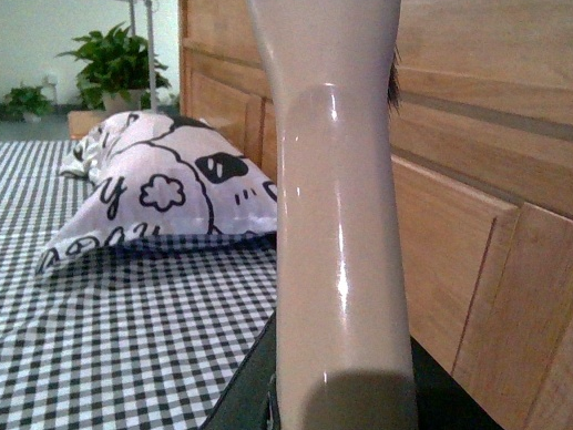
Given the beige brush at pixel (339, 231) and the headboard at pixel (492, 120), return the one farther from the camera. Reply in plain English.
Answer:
The headboard is further.
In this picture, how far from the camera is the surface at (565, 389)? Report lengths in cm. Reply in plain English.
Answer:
I'd estimate 33.2 centimetres.
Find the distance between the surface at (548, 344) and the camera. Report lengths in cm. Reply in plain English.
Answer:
I'd estimate 34.5 centimetres.
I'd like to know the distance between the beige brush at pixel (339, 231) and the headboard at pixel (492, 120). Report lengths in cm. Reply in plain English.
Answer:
Close to 37.1 centimetres.
